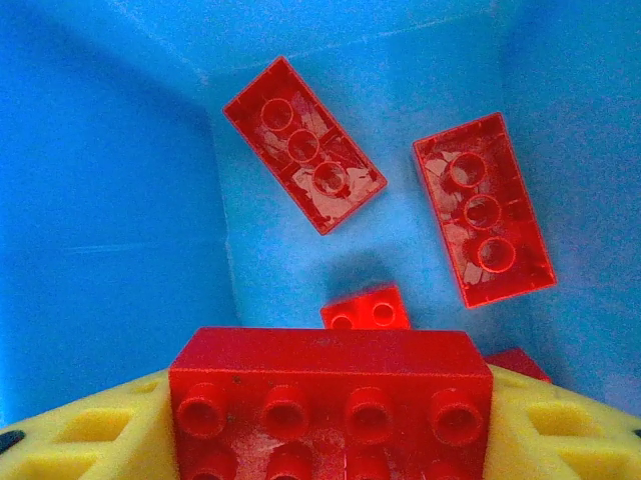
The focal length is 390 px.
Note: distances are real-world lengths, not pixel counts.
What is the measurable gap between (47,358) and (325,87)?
138mm

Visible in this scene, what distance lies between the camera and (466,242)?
0.484ft

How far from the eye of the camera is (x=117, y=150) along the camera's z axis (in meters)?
0.119

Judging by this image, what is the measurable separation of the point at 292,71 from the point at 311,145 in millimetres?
29

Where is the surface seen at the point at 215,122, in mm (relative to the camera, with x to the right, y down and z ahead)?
(-48, -54, 177)

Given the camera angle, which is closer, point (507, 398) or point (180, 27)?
point (507, 398)

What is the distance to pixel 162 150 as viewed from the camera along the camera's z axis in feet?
0.465

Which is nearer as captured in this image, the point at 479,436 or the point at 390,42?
the point at 479,436

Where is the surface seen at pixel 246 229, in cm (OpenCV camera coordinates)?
(-3.4, -0.5, 17.6)

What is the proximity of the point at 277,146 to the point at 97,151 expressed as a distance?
0.225 feet

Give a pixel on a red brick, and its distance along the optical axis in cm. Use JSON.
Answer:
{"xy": [326, 349], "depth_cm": 7.9}

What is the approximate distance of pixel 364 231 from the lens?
16.8 centimetres

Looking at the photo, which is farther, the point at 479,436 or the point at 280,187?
the point at 280,187

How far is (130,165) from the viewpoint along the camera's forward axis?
12.4cm

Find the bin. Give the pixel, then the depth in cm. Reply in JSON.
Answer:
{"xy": [100, 201], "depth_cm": 10.8}

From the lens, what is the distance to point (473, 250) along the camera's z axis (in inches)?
5.67

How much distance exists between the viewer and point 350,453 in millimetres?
74

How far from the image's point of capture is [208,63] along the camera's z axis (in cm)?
16.6
